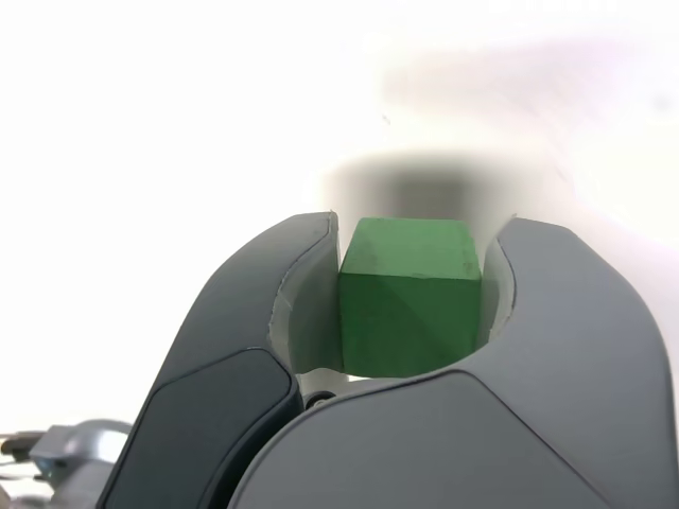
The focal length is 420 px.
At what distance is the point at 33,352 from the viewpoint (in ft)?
1.076

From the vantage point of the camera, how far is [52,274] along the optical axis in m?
0.287

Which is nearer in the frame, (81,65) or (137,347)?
(81,65)

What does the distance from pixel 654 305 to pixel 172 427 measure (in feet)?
0.930

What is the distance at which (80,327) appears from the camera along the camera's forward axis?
0.309 metres

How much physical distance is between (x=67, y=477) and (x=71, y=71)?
32.2 centimetres

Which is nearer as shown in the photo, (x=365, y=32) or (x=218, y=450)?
(x=218, y=450)

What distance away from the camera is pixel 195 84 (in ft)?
0.702

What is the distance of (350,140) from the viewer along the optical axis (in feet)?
0.721

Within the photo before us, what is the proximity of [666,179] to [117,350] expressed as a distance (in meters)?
0.372

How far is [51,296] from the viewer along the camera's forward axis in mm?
297

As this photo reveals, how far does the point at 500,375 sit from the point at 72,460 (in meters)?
0.409

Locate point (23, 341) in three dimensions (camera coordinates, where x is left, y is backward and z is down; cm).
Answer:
(24.7, -32.4, 6.9)

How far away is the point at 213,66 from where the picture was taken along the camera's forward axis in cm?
20.9

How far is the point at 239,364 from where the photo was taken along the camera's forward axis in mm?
73

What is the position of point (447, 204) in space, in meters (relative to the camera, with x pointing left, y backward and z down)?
(-0.062, -0.231, -0.028)

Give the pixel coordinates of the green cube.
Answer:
[410, 295]

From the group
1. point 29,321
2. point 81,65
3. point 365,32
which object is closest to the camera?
point 365,32
